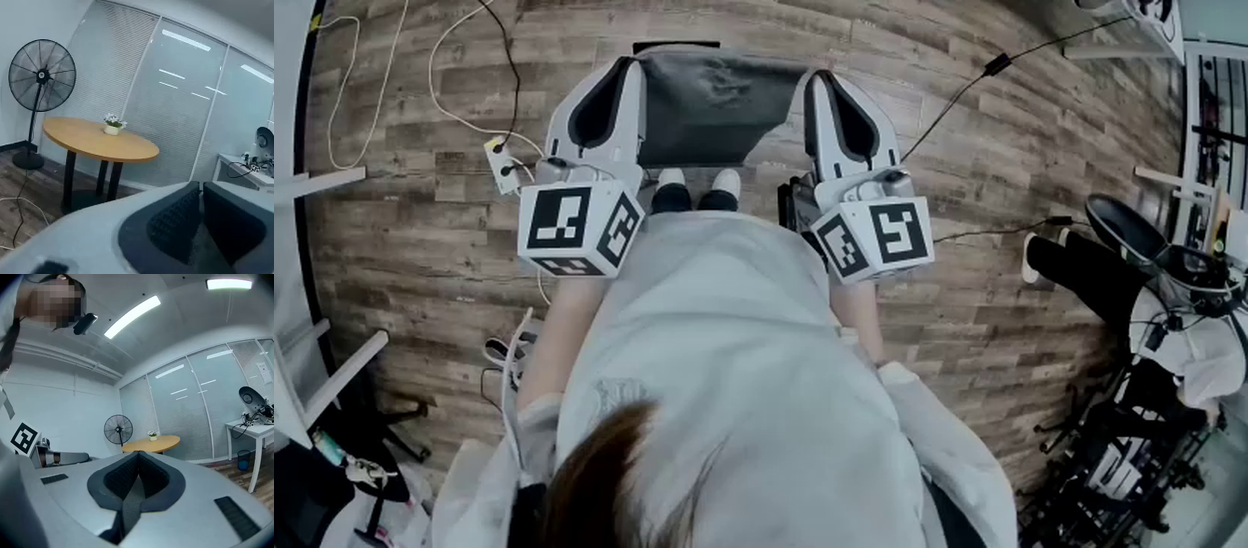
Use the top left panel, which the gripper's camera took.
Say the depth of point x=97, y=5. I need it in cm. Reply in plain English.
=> The range from the camera to point x=97, y=5 is 170.3 cm.
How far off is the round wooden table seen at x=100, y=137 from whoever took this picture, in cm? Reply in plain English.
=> From the lens, the round wooden table seen at x=100, y=137 is about 120.7 cm away.
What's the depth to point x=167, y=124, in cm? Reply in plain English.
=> From the lens, point x=167, y=124 is about 181.2 cm away.
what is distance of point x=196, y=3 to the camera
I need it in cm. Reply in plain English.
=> The distance between the lens and point x=196, y=3 is 145.4 cm.
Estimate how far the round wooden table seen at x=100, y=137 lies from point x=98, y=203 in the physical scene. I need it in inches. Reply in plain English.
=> The segment joining point x=98, y=203 and the round wooden table seen at x=100, y=137 has a length of 30.4 in.
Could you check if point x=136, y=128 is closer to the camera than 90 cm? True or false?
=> false
